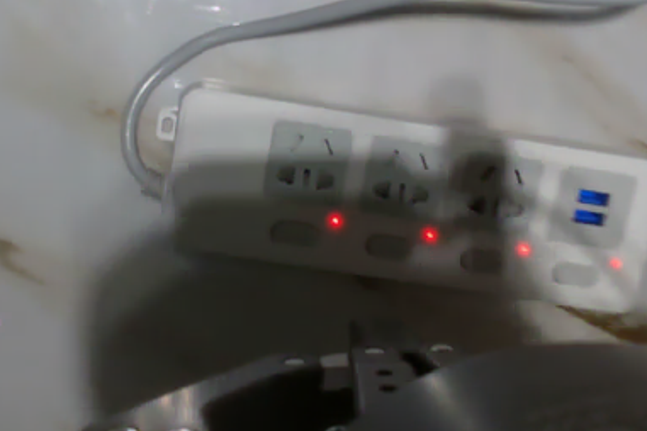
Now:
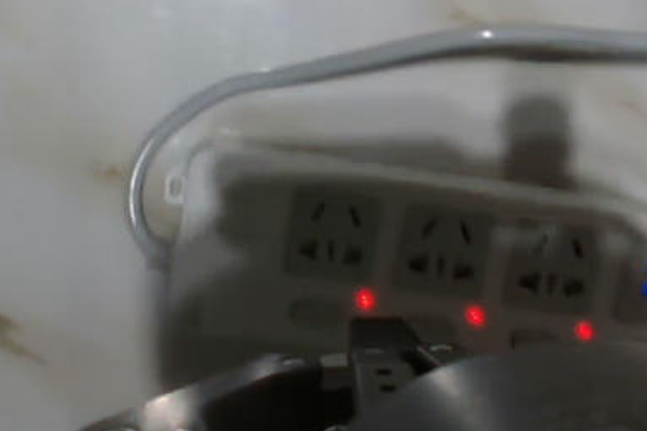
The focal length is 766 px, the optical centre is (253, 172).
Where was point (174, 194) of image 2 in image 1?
[165, 131]
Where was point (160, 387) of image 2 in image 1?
[150, 309]
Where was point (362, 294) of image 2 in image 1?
[333, 216]
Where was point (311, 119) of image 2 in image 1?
[288, 66]
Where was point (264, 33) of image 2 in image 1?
out of view
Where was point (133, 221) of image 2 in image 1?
[128, 150]
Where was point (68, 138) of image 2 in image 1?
[70, 80]
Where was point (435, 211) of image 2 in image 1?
[397, 143]
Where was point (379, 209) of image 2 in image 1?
[348, 141]
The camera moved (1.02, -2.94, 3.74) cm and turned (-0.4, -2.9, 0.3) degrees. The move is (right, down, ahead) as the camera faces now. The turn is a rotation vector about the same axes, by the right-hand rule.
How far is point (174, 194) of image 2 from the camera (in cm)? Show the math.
In image 1: (165, 131)
Lens distortion: small
With the camera's turn undone = (165, 131) rotated by (0.4, 2.9, -0.3) degrees = (204, 126)
Disparity in y = 126 - 194 = -68 px
Pixels from centre = 126 - 172 = -46 px
Depth = (focal length * move down - pixels from centre * move ahead) / disparity = (766 * (-2.94) - (-46) * 3.74) / (-68) = (-2252.04 - (-172.04)) / (-68) = -2080 / (-68) = 30.6 cm
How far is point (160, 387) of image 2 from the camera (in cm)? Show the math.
In image 1: (150, 309)
Lens distortion: small
With the camera's turn undone = (150, 309) rotated by (0.4, 2.9, -0.3) degrees = (190, 303)
Disparity in y = 303 - 387 = -84 px
Pixels from centre = 303 - 172 = 131 px
Depth = (focal length * move down - pixels from centre * move ahead) / disparity = (766 * (-2.94) - 131 * 3.74) / (-84) = (-2252.04 - 489.94) / (-84) = -2741.98 / (-84) = 32.6 cm
